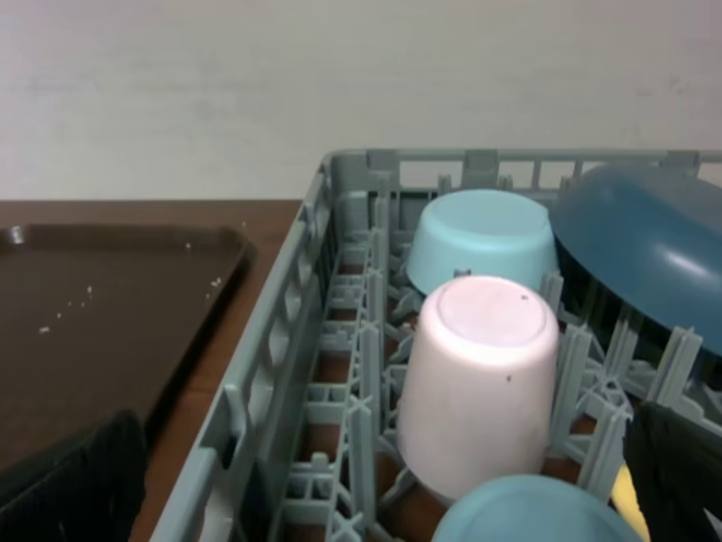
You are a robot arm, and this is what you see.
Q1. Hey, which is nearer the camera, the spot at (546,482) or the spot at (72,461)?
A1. spot at (72,461)

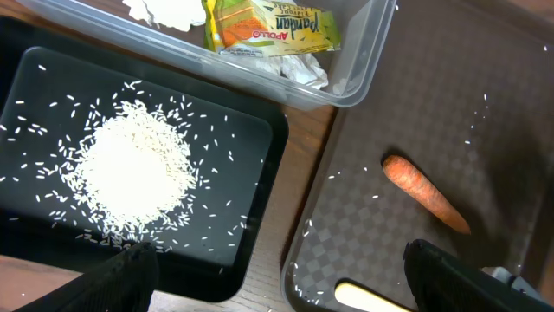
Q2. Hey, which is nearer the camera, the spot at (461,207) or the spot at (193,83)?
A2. spot at (193,83)

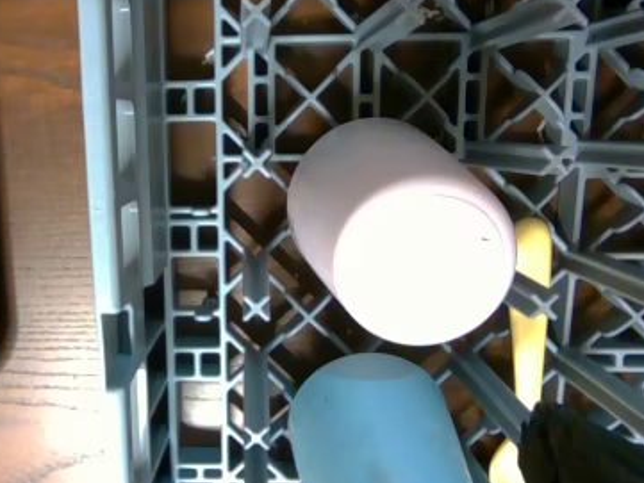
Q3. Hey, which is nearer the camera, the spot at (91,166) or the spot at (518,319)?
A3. spot at (91,166)

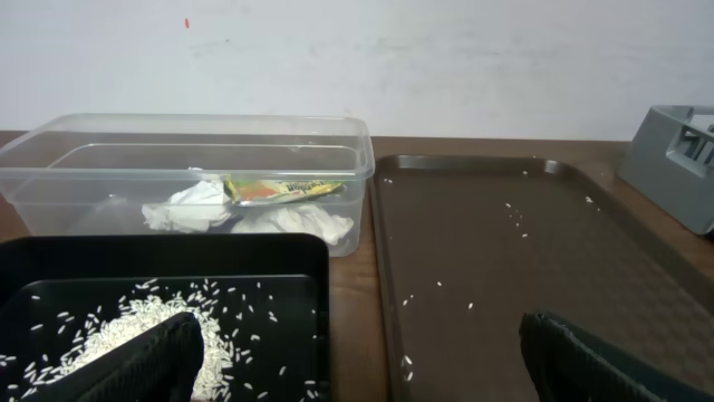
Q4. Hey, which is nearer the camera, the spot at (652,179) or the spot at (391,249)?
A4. spot at (391,249)

